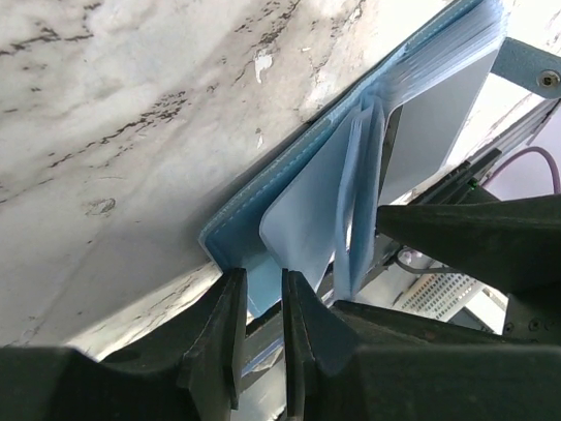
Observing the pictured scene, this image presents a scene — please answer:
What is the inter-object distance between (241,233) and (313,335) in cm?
6.0

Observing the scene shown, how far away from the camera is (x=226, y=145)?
0.374ft

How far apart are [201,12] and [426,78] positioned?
0.095 m

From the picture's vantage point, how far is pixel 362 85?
14.2 centimetres

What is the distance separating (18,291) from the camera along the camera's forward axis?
93mm

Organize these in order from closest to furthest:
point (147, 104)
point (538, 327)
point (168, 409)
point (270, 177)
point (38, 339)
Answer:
1. point (168, 409)
2. point (147, 104)
3. point (38, 339)
4. point (270, 177)
5. point (538, 327)

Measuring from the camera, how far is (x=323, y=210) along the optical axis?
148mm

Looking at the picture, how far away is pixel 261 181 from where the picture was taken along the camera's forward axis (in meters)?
0.134

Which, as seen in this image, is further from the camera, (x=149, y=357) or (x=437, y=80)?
(x=437, y=80)

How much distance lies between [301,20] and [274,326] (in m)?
0.239

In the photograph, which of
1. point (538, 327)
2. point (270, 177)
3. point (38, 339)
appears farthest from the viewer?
point (538, 327)

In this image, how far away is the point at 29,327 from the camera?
10.4cm

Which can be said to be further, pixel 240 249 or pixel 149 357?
pixel 240 249

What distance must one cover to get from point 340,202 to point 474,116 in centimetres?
22.3

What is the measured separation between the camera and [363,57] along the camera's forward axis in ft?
0.445

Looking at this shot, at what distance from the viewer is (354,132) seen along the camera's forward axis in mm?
139

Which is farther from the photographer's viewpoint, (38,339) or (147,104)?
(38,339)

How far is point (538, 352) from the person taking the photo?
1.30 inches

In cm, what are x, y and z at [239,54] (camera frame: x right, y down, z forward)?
(-1.0, -3.6, 9.5)

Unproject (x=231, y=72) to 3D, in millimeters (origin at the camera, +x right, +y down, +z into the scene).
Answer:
(-12, -33, 97)

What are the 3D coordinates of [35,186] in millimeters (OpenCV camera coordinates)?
(-48, -5, 79)

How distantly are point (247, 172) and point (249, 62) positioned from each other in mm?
40

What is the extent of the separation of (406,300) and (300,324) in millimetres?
937
